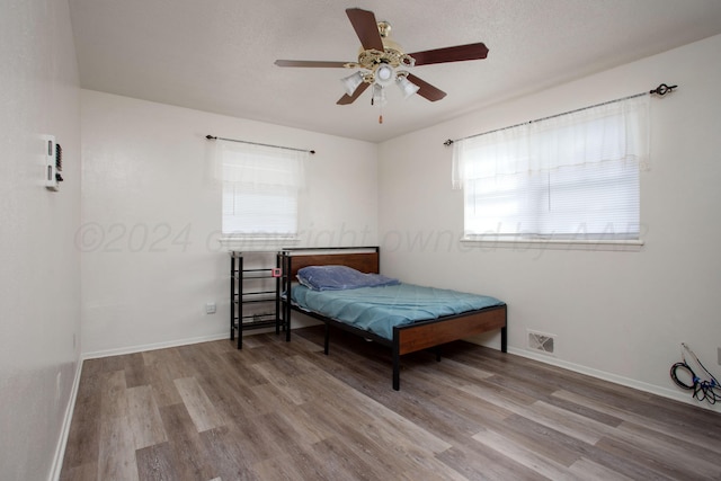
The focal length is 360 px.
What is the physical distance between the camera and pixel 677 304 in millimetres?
2619

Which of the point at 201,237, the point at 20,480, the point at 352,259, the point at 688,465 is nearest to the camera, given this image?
the point at 20,480

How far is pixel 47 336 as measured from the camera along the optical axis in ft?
5.17

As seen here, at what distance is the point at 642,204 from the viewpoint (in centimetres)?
279

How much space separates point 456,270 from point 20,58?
12.6 ft

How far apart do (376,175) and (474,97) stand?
6.91 ft

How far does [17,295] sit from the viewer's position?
1.08 m

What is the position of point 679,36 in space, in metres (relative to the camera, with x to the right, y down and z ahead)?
(2.19, -1.40, 2.48)

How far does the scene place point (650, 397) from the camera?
2.64m

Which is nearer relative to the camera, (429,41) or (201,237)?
(429,41)

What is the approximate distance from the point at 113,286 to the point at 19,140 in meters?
2.91

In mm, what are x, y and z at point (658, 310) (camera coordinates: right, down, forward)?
(2227, 522, 2703)

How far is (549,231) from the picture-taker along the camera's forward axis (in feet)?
11.1

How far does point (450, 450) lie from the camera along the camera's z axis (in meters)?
1.99

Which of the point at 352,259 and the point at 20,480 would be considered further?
the point at 352,259

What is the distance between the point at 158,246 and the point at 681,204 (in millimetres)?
4570

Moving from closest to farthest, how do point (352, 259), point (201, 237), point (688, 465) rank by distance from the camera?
1. point (688, 465)
2. point (201, 237)
3. point (352, 259)

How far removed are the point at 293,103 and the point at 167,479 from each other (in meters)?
3.25

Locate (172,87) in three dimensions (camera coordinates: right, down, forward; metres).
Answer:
(-1.73, -1.42, 3.34)

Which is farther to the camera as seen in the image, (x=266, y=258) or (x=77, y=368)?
(x=266, y=258)

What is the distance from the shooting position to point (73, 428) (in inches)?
85.8

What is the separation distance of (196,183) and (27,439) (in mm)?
3136

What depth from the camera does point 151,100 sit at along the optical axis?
370 centimetres
